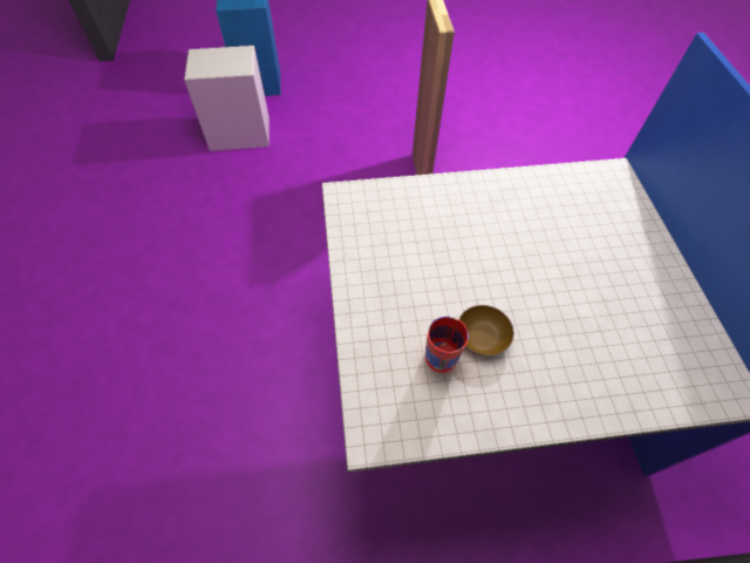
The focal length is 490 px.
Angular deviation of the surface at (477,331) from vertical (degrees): 90°
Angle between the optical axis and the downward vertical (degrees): 33°
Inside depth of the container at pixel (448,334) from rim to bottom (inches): 4.9 inches
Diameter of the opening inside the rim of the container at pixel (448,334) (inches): 3.5 inches
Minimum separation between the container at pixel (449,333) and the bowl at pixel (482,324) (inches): 0.6 inches
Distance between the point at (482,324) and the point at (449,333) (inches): 4.9 inches
